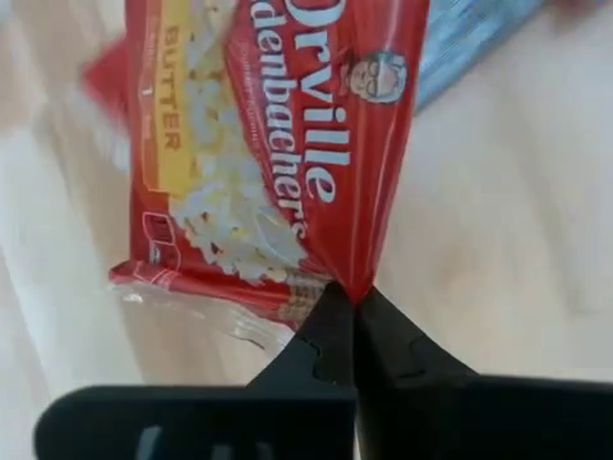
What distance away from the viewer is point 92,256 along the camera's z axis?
187 mm

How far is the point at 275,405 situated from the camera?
34 mm

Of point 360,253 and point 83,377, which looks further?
point 83,377

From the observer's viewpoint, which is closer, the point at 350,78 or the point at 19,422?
the point at 350,78

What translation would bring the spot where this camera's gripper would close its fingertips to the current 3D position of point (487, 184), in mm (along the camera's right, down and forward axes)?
(67, -38, 65)

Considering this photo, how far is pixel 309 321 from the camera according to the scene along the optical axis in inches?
3.21

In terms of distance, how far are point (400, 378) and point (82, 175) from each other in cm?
17.6

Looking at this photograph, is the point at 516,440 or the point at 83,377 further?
the point at 83,377

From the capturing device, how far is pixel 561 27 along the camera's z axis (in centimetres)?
17.2

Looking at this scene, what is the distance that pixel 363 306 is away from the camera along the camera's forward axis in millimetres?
90

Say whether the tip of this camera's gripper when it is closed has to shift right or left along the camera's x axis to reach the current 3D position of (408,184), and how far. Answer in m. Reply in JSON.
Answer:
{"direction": "right", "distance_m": 0.034}

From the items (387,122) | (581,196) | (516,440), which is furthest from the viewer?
(581,196)

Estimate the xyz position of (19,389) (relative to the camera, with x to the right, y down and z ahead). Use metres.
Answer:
(-0.137, 0.076, 0.193)

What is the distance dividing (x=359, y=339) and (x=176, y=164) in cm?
7.0

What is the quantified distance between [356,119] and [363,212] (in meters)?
0.021

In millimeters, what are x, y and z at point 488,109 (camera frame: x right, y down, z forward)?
(76, -50, 173)

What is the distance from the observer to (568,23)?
0.171 m

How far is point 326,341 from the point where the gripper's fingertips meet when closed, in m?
0.037

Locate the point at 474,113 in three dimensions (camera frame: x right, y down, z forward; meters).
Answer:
(0.070, -0.049, 0.173)

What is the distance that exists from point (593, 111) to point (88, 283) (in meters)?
0.231

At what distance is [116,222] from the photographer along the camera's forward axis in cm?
18.7

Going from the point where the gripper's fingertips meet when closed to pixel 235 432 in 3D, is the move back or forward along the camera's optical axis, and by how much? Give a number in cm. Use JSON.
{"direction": "back", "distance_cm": 7.5}

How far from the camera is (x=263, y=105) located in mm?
99

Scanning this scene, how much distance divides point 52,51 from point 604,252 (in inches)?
10.03

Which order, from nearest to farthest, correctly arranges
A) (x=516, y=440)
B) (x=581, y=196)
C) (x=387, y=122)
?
(x=516, y=440) < (x=387, y=122) < (x=581, y=196)

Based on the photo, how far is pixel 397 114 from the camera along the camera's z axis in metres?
0.088

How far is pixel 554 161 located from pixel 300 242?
12.9cm
